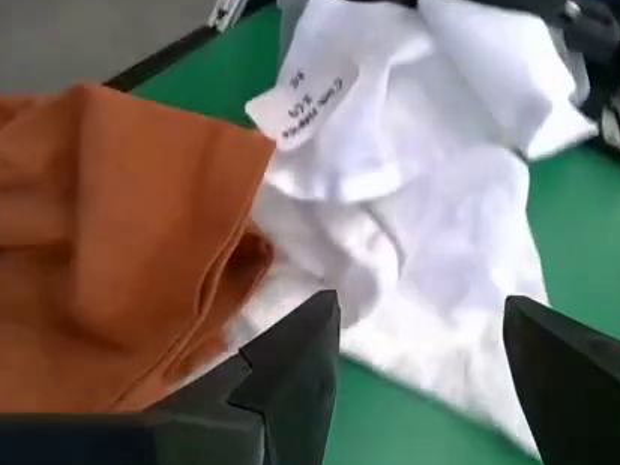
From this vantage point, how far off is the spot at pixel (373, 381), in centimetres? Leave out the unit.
28.3

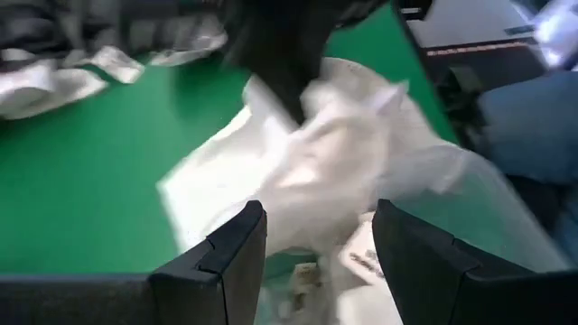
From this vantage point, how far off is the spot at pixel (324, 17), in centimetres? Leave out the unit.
17.3

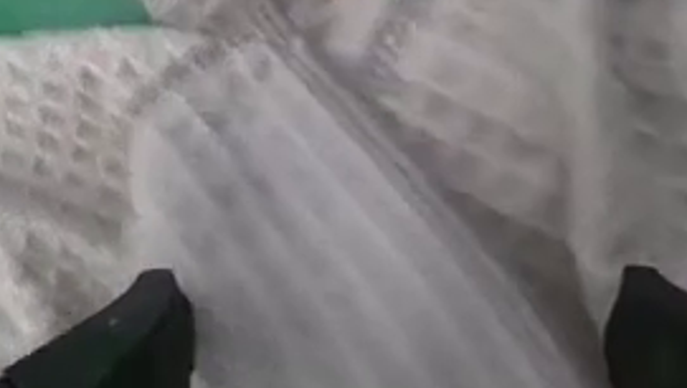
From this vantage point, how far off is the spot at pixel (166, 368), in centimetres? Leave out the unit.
8.9

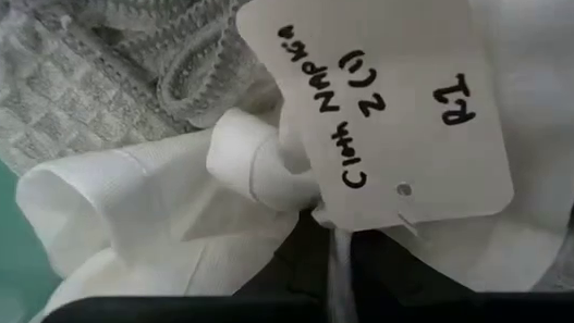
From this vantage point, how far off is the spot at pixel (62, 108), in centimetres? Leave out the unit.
12.1

